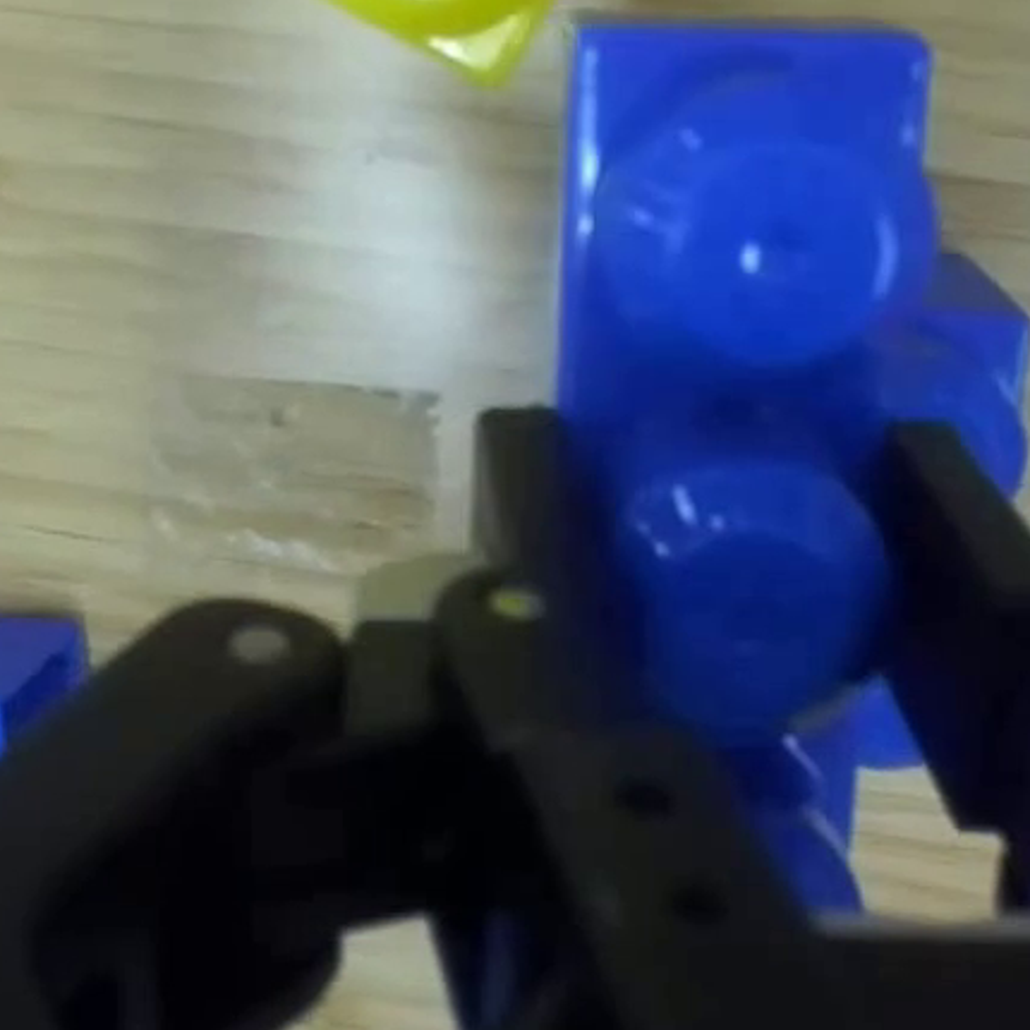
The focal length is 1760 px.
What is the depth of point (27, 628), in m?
0.304
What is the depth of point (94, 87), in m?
0.283
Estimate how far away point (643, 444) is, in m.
0.156
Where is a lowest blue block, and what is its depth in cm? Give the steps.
Location: (779, 326)
Edges: (784, 730), (800, 26)
Apparent span = sqrt((800 - 784)^2 + (730 - 26)^2) = 704 px
True span ≈ 6.3 cm
Depth = focal length * true span / apparent span = 1760 * 6.3 / 704 = 15.8 cm
